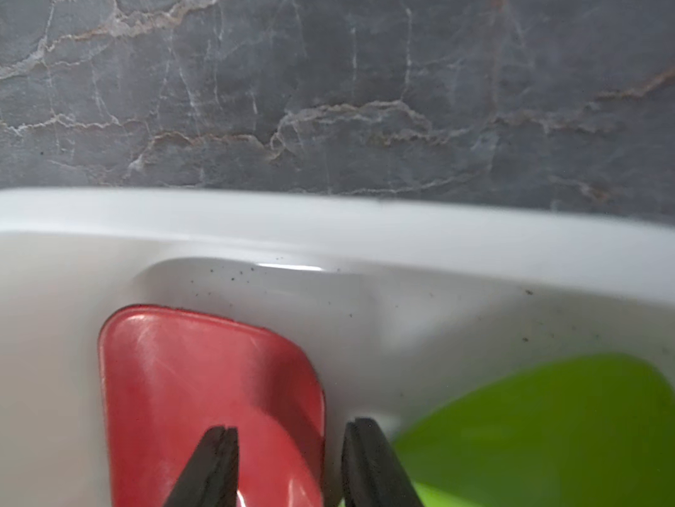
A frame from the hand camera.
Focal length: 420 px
Tell me the sideways distance I'd have to cover to line up with the red shovel. I need it in centimeters. Digits only. Count right as positive.
Answer:
-2.5
Depth estimate for the red shovel, please. I need it in centimeters. Digits only.
Answer:
11.0
Need the vertical delta between the gripper's pointing axis and the red shovel in gripper coordinates. I need it in centimeters. Digits only. Positive means up.
Answer:
+0.5
